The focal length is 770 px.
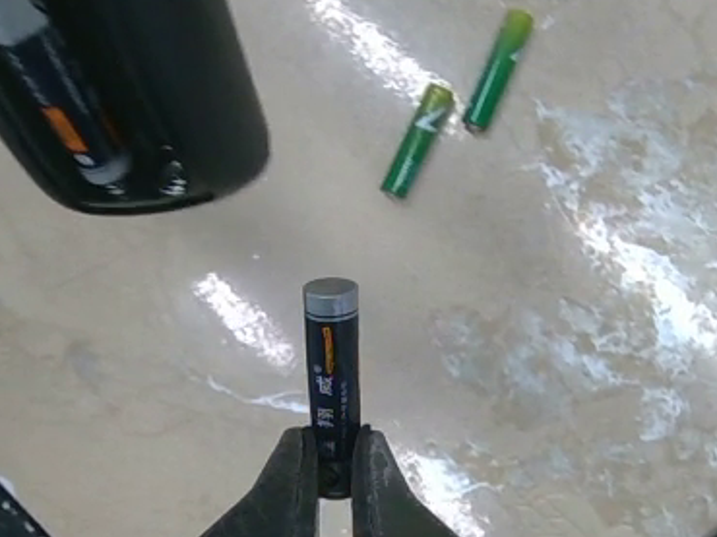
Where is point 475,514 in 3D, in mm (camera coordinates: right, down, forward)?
(45, 94, 285)

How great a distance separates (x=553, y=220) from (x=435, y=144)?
0.053m

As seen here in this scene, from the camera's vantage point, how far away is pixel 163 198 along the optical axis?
0.144 meters

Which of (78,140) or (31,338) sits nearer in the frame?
(78,140)

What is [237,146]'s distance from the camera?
14.1cm

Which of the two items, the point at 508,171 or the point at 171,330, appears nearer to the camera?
the point at 508,171

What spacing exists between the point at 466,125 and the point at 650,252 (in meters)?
0.082

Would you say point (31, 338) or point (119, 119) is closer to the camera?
point (119, 119)

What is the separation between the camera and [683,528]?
0.883 feet

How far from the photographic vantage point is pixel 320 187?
30.6cm

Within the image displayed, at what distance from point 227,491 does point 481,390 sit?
112 millimetres

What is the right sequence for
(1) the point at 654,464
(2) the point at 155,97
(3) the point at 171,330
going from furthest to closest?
(3) the point at 171,330
(1) the point at 654,464
(2) the point at 155,97

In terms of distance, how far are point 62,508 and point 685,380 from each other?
260 mm

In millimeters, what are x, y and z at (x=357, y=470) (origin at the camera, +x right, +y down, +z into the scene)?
(0, 32, 117)

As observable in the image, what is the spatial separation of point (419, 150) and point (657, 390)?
0.406ft

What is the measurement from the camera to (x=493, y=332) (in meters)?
0.288

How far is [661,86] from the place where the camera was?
0.923ft

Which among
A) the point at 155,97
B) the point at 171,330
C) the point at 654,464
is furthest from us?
the point at 171,330

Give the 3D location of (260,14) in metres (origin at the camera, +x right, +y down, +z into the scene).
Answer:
(-0.039, -0.100, 0.315)

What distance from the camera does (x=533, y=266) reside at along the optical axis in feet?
0.940

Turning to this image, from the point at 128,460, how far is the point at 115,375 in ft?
0.121

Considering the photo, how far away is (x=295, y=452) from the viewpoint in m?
0.125

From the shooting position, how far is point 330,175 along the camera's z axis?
0.305 m
